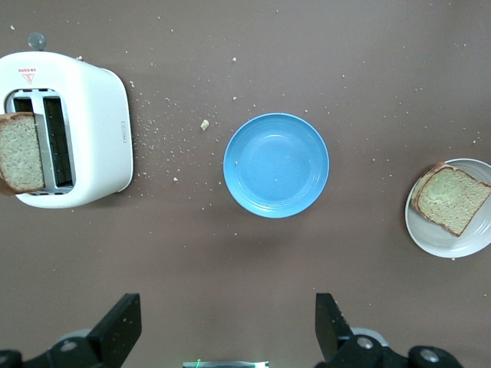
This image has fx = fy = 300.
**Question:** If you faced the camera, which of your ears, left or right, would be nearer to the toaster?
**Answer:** right

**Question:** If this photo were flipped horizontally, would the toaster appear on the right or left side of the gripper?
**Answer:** right

